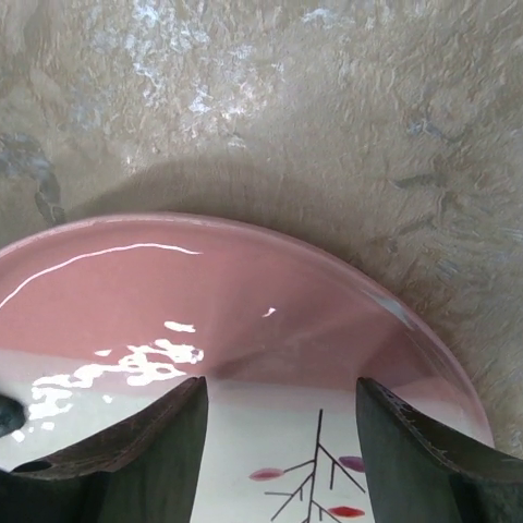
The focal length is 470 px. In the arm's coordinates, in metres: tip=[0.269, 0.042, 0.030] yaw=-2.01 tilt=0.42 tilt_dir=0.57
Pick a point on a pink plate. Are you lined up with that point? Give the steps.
Pink plate: at (129, 302)
Where the gripper would land: (288, 365)
Gap right in the picture ≈ -0.051 m
Gap up in the picture ≈ 0.018 m
Picture right, in the arm's axes = (cos(yaw), sin(yaw)) = (cos(-2.01), sin(-2.01)) = (-0.425, -0.905)
Picture up, in the arm's axes = (-sin(yaw), cos(yaw)) = (0.905, -0.425)
Move = gap right × picture right + gap up × picture up = -0.051 × (-0.425, -0.905) + 0.018 × (0.905, -0.425) = (0.038, 0.039) m
Goal = tip + move = (0.269, 0.042) + (0.038, 0.039) = (0.307, 0.081) m
Length of the move = √(0.038² + 0.039²) = 0.054 m
Lined up (within 0.02 m)? 0.054 ≥ 0.02, so no
